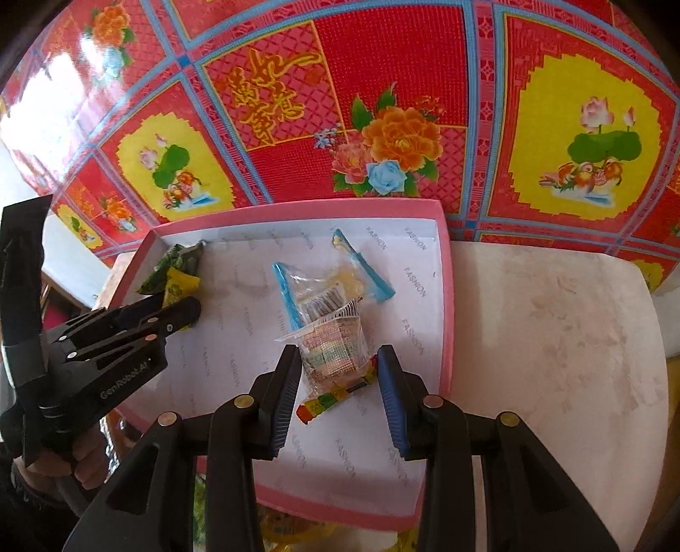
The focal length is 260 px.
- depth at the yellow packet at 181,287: 17.5 centimetres.
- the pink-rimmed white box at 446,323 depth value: 11.1 centimetres.
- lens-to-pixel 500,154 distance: 10.8 centimetres.
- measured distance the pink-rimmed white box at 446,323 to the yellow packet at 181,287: 18.4 centimetres.
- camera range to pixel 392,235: 17.1 centimetres.
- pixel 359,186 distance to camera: 15.4 centimetres.
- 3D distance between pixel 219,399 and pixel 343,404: 8.0 centimetres.
